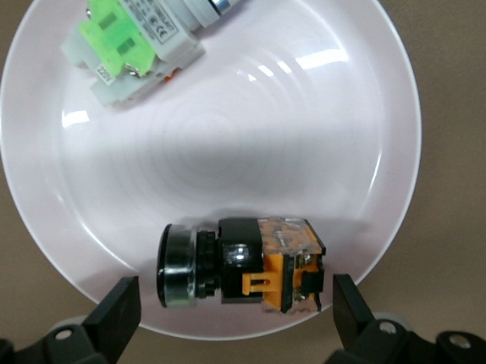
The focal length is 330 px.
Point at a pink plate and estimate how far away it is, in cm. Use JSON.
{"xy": [239, 135], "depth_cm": 15.8}
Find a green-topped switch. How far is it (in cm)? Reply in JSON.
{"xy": [154, 20], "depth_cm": 12.5}
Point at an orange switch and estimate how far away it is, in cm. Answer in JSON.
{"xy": [239, 264], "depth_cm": 13.2}
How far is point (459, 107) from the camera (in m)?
0.149
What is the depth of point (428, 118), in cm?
15.1
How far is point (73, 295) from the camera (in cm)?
17.8
